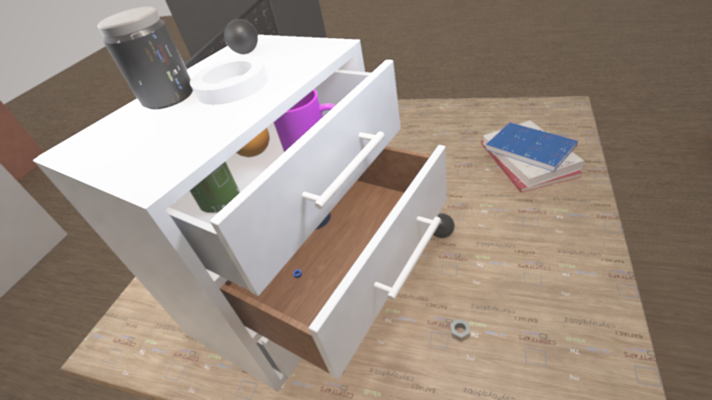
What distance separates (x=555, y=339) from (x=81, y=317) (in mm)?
1897

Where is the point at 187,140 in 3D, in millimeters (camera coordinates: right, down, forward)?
(-213, -76, 498)

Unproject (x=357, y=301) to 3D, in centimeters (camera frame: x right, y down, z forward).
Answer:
(0.3, 13.5, 52.4)

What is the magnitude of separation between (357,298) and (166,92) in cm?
39.5

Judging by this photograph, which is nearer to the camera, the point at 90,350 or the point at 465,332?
the point at 465,332

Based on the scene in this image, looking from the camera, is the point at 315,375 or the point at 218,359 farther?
the point at 218,359

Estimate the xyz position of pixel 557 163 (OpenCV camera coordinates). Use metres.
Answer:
(0.475, -0.087, 0.933)

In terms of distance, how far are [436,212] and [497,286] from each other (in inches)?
8.25

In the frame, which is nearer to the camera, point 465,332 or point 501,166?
point 465,332

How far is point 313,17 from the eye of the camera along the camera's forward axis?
6.926 ft

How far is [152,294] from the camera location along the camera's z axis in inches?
28.32

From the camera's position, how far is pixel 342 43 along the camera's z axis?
0.655m

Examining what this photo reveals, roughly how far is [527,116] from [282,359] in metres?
0.980

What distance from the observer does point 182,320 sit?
736 mm

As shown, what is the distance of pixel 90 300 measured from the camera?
1805 millimetres

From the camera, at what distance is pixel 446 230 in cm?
85.9

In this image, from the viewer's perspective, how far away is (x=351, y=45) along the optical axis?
642 millimetres

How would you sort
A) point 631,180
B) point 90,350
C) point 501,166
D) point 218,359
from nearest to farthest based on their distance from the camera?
point 218,359 < point 90,350 < point 501,166 < point 631,180

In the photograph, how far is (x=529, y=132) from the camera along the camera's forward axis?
40.85 inches

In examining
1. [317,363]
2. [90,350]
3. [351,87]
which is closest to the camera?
[317,363]

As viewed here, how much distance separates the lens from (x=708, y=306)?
130.6 centimetres

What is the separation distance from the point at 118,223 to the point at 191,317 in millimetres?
229

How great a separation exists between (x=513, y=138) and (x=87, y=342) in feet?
3.636
